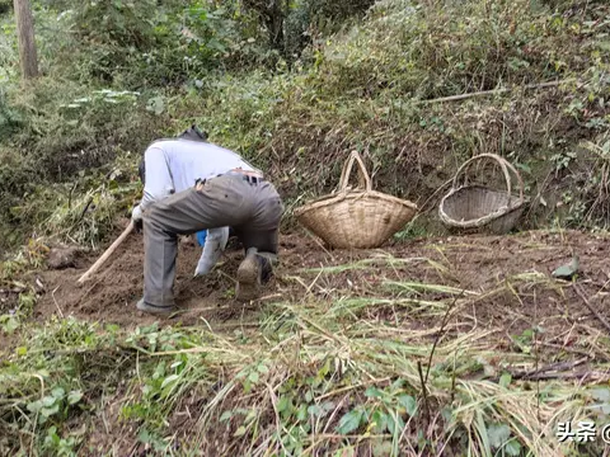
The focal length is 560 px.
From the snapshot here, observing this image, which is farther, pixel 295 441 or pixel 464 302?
pixel 464 302

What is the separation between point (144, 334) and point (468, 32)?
4118mm

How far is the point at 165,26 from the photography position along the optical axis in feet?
24.4

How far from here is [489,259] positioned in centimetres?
307

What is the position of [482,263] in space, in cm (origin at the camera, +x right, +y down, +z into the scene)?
(99, 19, 306)

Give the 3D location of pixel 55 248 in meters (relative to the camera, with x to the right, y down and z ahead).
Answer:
(-1.84, 0.15, 4.23)

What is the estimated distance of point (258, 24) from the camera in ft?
24.6

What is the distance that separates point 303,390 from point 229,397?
12.2 inches

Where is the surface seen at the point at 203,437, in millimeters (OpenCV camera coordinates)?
(-377, 783, 2111)

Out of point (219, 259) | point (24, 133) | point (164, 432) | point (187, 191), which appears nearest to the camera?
point (164, 432)

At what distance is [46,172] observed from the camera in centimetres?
568

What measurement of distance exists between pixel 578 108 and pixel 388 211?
1824 mm

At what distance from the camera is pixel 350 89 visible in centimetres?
539

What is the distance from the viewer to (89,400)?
250 centimetres

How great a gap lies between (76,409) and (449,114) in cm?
361

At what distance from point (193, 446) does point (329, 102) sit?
3.81 metres

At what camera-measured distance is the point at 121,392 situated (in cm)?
250

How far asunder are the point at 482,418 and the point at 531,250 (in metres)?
1.59

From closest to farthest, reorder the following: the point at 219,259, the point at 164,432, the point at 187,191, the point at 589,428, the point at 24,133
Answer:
the point at 589,428 → the point at 164,432 → the point at 187,191 → the point at 219,259 → the point at 24,133

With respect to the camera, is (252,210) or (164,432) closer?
(164,432)

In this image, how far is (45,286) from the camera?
3721 mm

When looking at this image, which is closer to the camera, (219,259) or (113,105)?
(219,259)

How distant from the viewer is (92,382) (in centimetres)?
257
